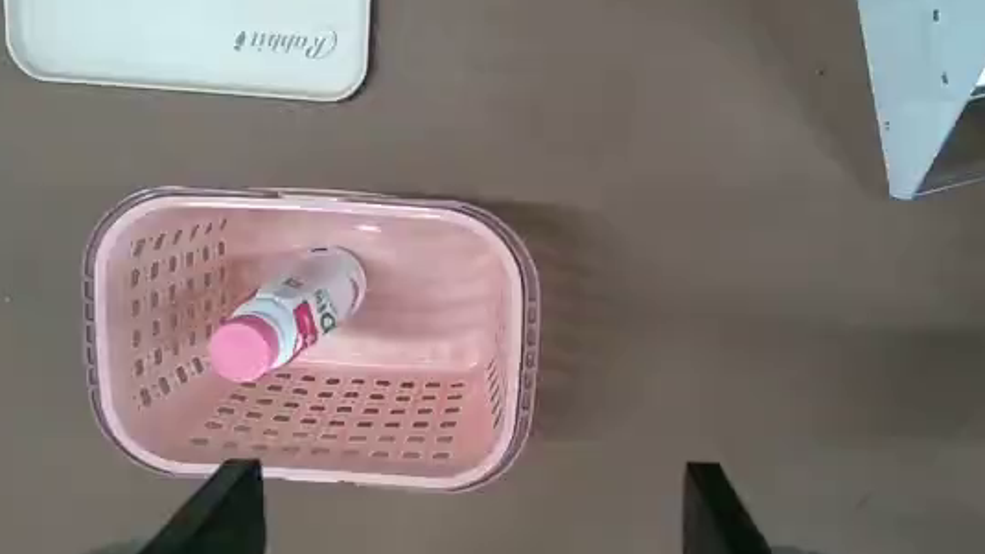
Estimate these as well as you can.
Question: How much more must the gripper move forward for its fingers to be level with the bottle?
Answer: 327 mm

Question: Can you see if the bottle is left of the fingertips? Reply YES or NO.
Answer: YES

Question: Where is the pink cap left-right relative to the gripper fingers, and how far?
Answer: left by 161 mm

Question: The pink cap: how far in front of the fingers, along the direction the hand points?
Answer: 271 mm

